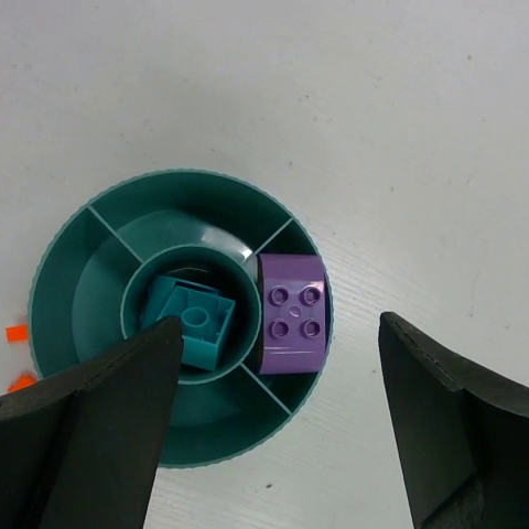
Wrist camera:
Q: Which side should the round teal dish at column 189, row 220 be moved toward, right or left in this photo, to come in line with the gripper?
A: right
Q: From the camera's view, does the round teal dish at column 189, row 220 sit to the right or to the left of the purple brick at column 291, row 280?
A: left
